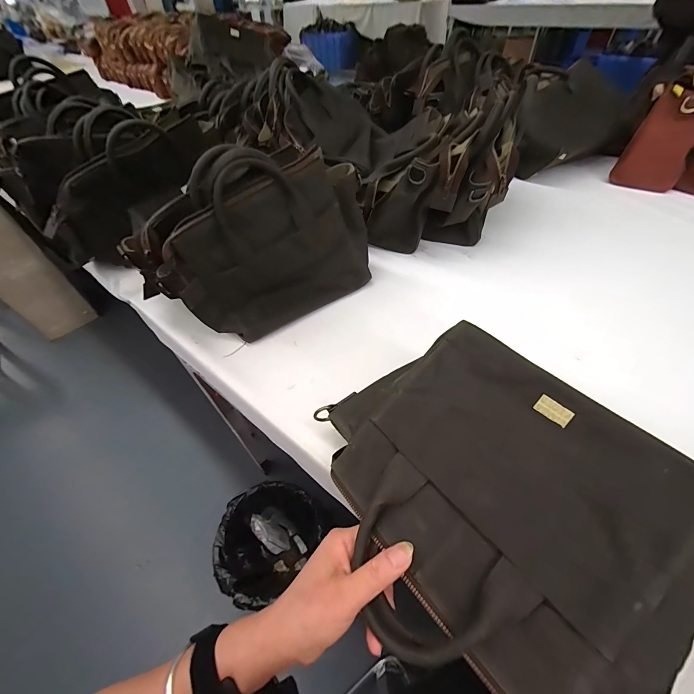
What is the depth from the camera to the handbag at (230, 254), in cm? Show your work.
Edges: (120, 243), (366, 242)
Actual size across the line of sight ≈ 34.3 cm
Apparent size = √((366 − 120)² + (243 − 242)²) = 246 px
Focal length ≈ 330 px
Distance = focal length × actual size / apparent size = 330 × 34.3 / 246 = 46.0 cm
